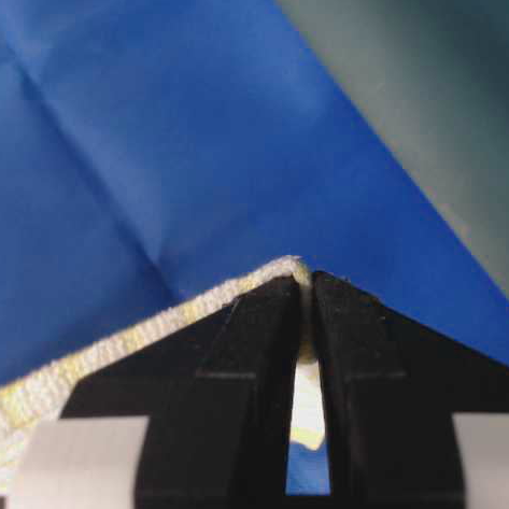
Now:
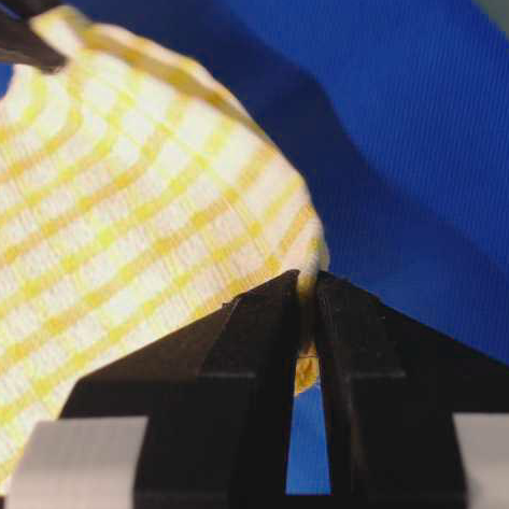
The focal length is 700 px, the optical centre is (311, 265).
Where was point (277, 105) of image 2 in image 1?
[242, 219]
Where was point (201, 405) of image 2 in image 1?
on the gripper
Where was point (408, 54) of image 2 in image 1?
[332, 190]
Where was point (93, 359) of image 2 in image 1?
hidden
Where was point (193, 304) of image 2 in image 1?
hidden
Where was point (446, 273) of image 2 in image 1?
hidden
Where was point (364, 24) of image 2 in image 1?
[304, 168]
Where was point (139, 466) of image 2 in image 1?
on the gripper
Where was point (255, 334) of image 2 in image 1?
on the gripper
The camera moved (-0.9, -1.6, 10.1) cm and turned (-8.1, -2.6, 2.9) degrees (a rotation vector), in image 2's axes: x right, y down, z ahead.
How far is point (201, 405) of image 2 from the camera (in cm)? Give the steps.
In image 1: it moves with the camera, so can't triangulate
Estimated depth ≈ 7.8 cm
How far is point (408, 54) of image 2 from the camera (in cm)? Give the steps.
In image 1: (332, 190)
Lens distortion: small
Without the rotation = (332, 190) rotated by (8.1, 2.6, -2.9) degrees = (358, 86)
Parallax in x = 358 - 408 = -50 px
Pixels from centre = 358 - 311 = 47 px
Depth = (focal length · move right - pixels from centre · move ahead) / parallax = (700 · (-0.9) - 47 · 10.1) / (-50) = (-630 - 474.7) / (-50) = -1104.7 / (-50) = 22.1 cm
